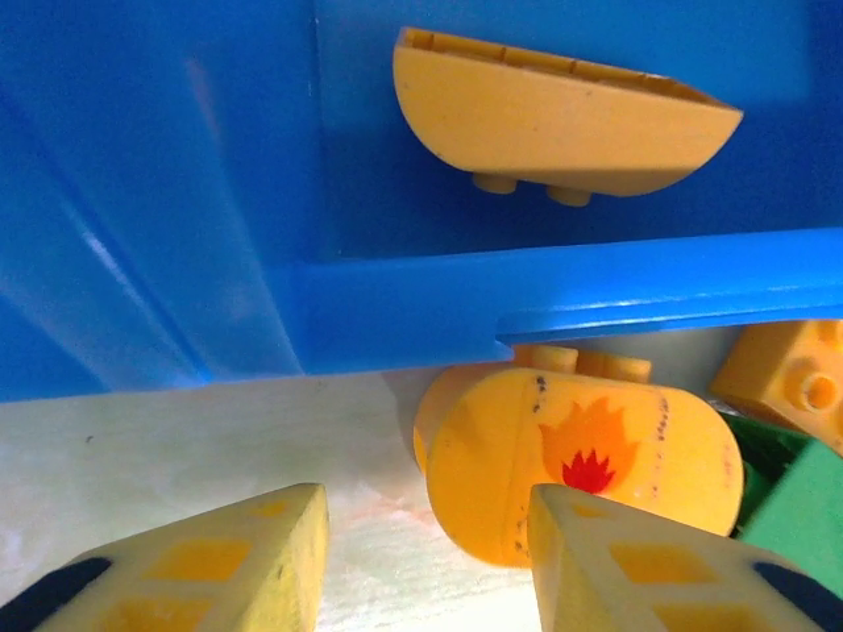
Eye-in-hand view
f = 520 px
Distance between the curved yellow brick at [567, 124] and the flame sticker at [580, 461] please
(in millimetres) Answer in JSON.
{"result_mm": 63}
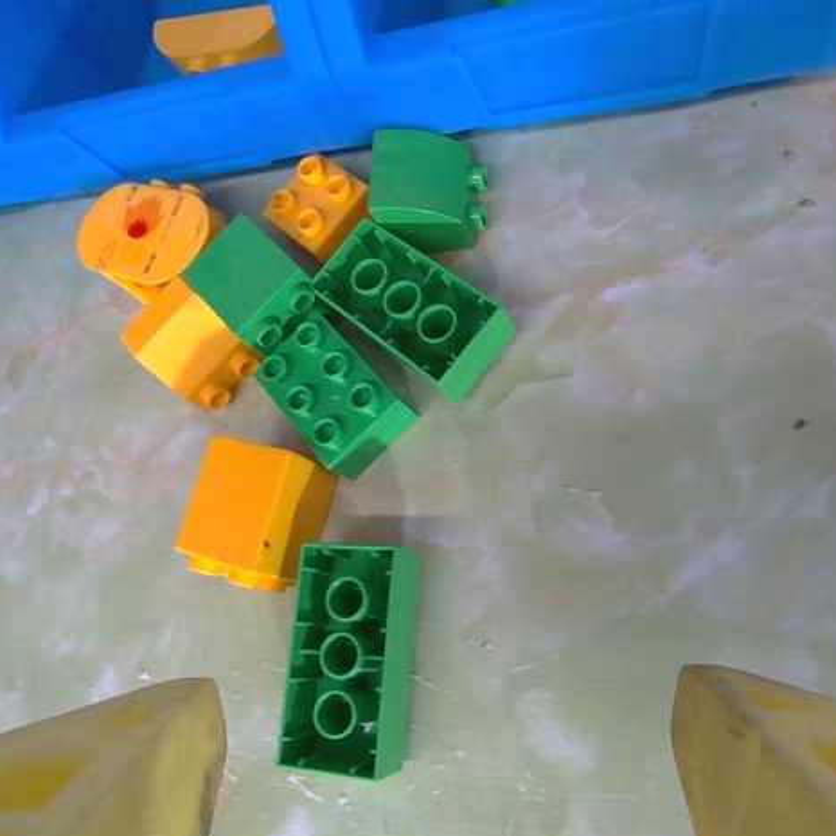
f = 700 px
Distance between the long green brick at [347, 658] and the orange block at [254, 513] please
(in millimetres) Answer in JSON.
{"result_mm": 52}
